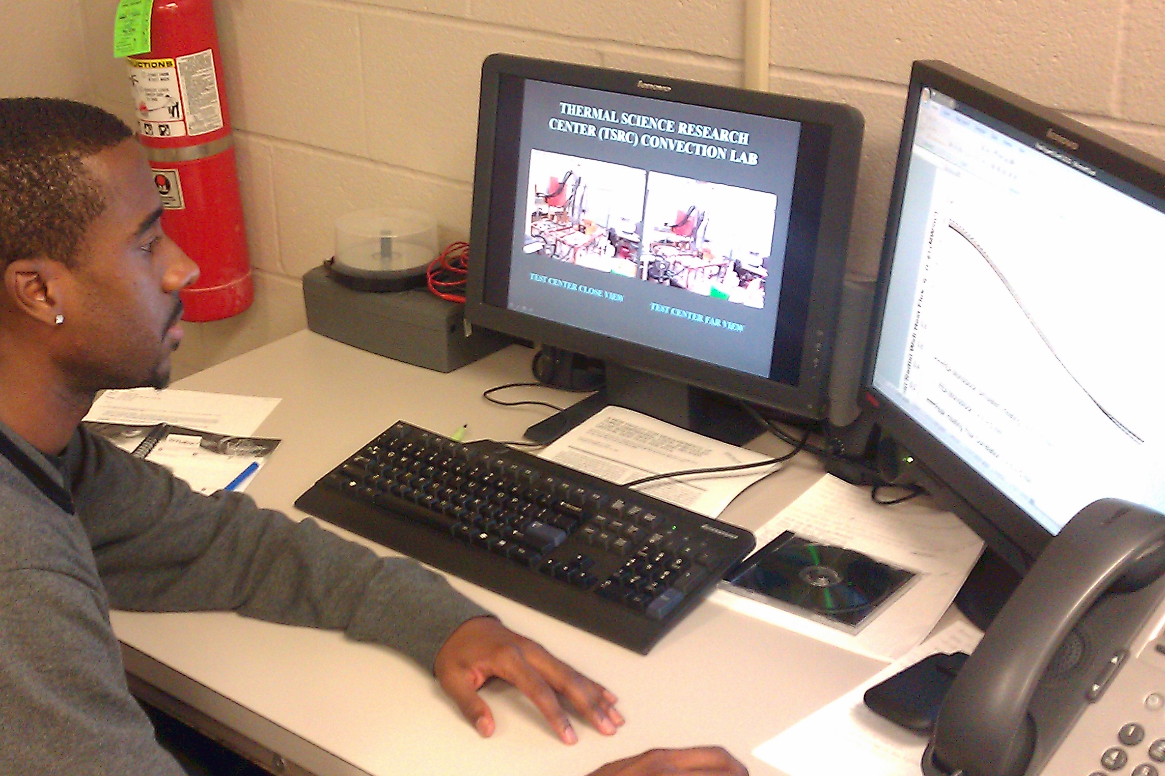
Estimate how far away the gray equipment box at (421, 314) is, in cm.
186.6
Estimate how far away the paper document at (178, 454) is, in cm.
164.6
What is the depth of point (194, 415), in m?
1.769
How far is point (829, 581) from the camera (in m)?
1.275
